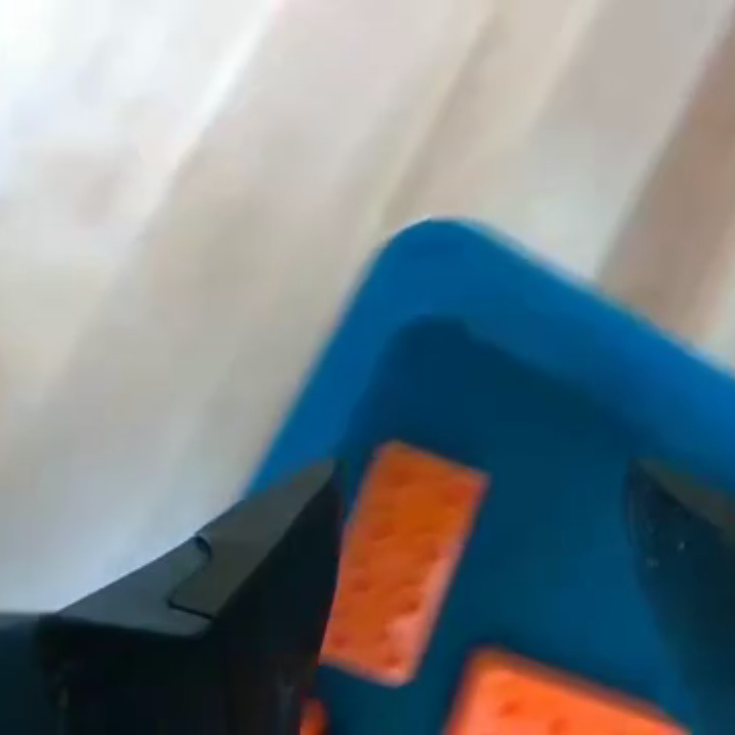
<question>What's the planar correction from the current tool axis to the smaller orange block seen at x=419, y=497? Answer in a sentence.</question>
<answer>It's 1.5 cm to the left and 4.3 cm down in the gripper's frame.</answer>
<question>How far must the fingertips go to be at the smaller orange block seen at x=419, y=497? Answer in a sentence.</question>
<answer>It measures 8.4 cm.</answer>
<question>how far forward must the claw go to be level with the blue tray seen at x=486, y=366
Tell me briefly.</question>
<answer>Approx. 10.7 cm.</answer>
